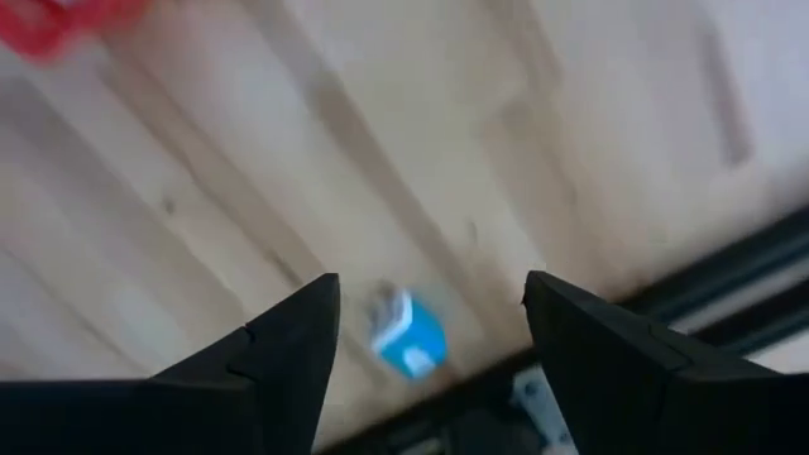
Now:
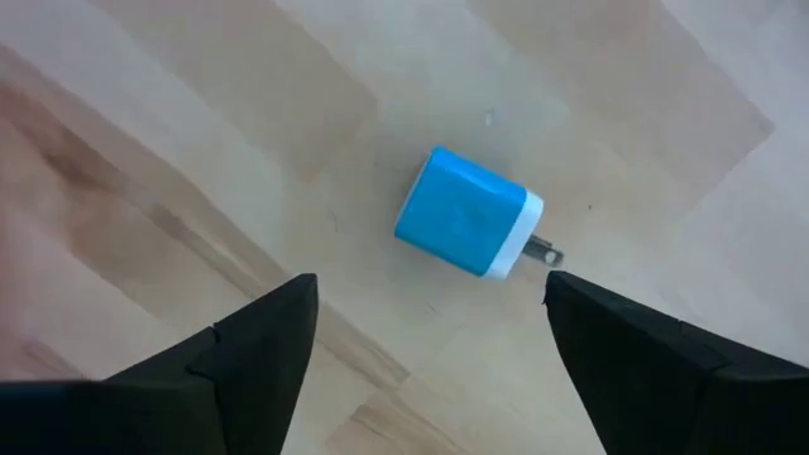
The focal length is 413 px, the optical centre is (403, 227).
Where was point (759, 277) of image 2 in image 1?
out of view
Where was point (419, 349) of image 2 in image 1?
[580, 61]
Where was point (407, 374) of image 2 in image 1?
[562, 82]
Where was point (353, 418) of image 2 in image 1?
[503, 113]
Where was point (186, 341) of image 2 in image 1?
on the gripper
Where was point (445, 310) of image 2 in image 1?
[614, 30]
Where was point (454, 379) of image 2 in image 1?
[595, 97]
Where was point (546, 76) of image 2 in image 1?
out of view
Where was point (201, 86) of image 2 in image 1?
out of view
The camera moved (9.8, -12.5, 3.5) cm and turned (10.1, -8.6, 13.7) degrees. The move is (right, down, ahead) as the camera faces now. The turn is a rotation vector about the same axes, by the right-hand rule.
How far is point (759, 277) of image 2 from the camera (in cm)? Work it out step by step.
In image 1: out of view, so can't triangulate
Depth ≈ 16.3 cm
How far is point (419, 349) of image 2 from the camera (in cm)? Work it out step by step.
In image 1: (580, 61)
Lens distortion: small
Without the rotation = (580, 61) rotated by (-10.1, 8.6, -13.7) degrees = (607, 88)
Shift in y = 88 - 349 = -261 px
Pixels from centre = 88 - 227 = -139 px
Depth = (focal length · move down - pixels from centre · move ahead) / shift = (413 · (-12.5) - (-139) · 3.5) / (-261) = (-5162.5 - (-486.5)) / (-261) = -4676 / (-261) = 17.9 cm
